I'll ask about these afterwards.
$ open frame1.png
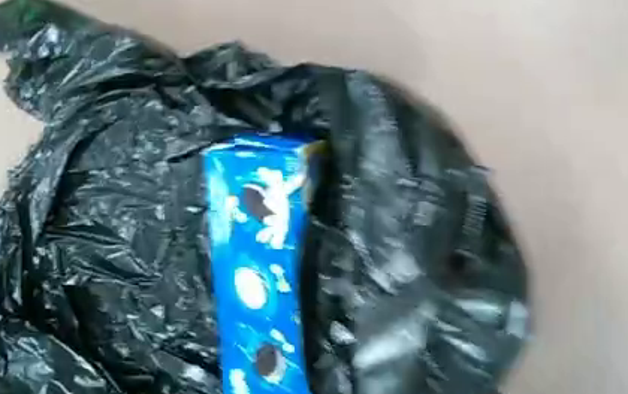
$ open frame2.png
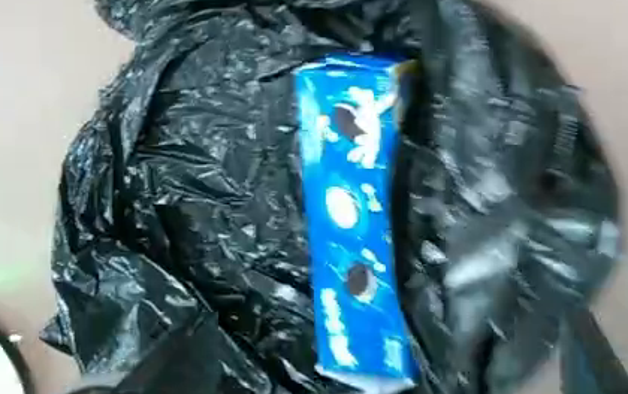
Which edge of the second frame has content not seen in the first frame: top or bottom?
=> bottom
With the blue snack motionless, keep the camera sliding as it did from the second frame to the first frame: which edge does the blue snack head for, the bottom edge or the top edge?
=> the bottom edge
